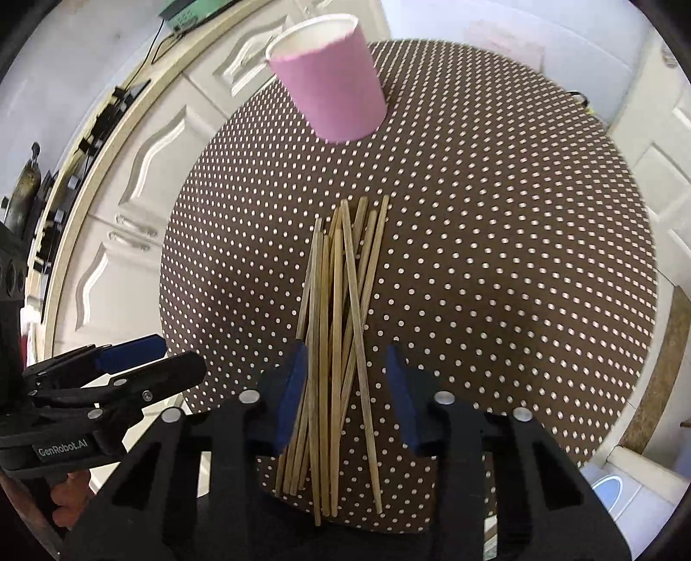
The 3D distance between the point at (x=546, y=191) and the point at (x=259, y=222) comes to twenty-seven centimetres.
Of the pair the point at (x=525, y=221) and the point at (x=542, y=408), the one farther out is the point at (x=525, y=221).
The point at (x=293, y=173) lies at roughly twenty-five centimetres from the camera.
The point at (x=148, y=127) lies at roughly thirty-nine centimetres from the camera.
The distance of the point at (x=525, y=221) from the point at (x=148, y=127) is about sixty-nine centimetres.
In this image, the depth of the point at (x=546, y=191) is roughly seventeen centimetres.
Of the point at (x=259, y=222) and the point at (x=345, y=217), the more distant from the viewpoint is the point at (x=259, y=222).
